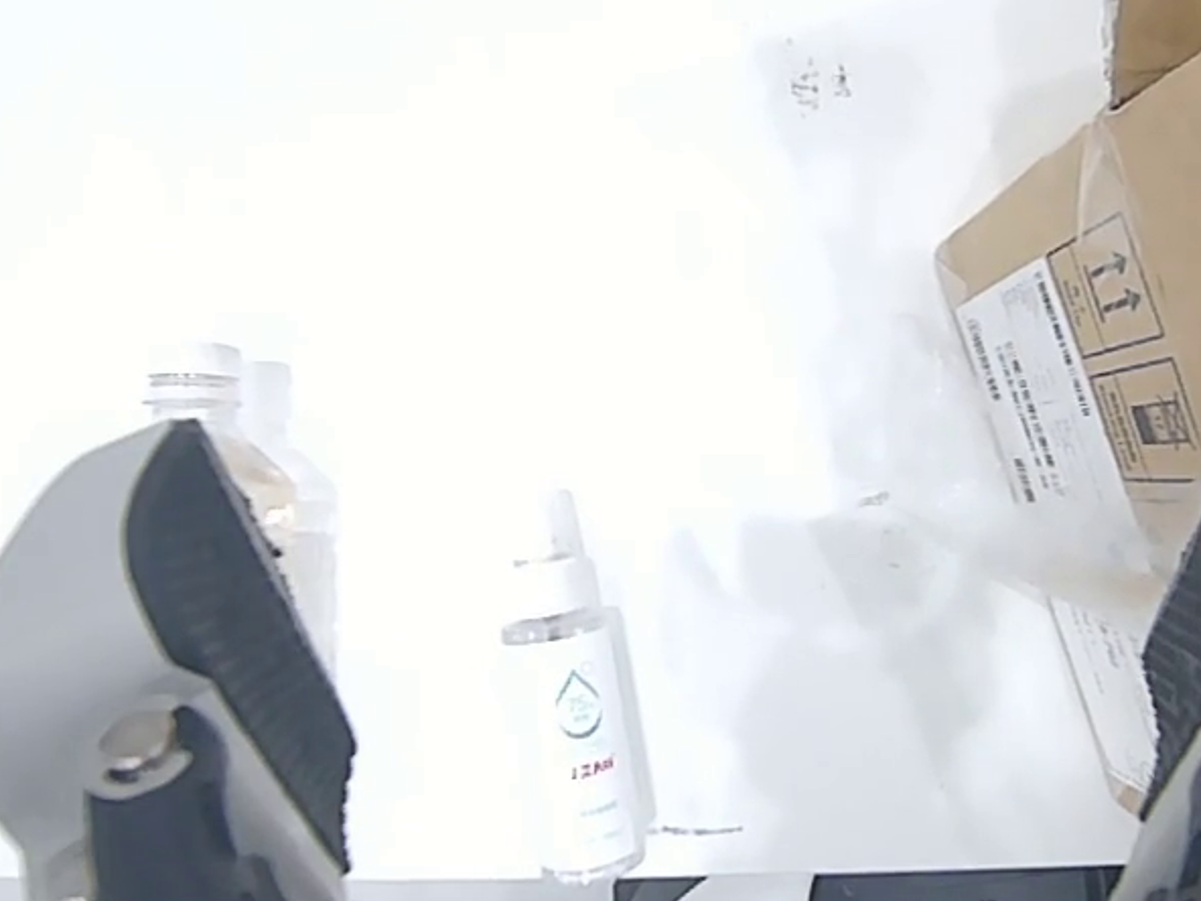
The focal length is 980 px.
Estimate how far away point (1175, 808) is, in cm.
8.5
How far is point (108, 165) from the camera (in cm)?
36.9
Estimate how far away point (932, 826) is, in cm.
38.9
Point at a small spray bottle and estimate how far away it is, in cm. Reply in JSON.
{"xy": [562, 654], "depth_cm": 33.8}
